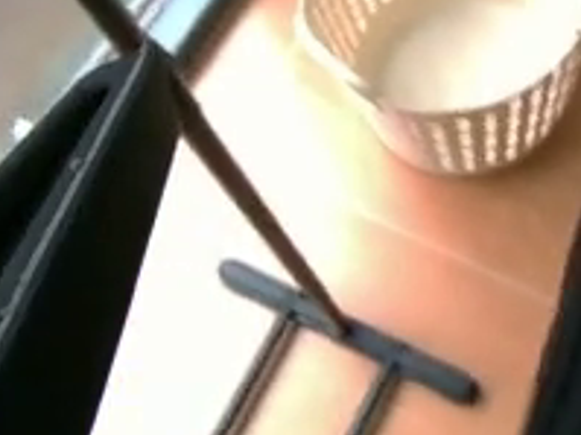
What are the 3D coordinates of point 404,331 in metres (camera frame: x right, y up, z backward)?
(0.165, -0.159, -1.361)

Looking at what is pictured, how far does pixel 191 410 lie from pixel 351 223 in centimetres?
34.3

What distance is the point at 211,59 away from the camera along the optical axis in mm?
1574

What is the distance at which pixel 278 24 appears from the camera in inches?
61.92

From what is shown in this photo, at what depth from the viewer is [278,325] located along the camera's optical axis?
4.548ft

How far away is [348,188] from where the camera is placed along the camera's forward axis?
145.7 cm

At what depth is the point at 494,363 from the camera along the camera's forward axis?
132.0cm

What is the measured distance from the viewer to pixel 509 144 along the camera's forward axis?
4.237ft

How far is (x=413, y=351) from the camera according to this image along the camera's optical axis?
1328 mm

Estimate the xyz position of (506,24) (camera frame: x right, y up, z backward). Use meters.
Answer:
(0.341, 0.306, -1.449)

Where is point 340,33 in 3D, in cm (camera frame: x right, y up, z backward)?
(7.4, 27.0, -137.5)

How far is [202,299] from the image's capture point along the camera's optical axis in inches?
56.40

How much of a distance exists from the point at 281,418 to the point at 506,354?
31.9cm

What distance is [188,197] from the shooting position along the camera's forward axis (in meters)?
1.49
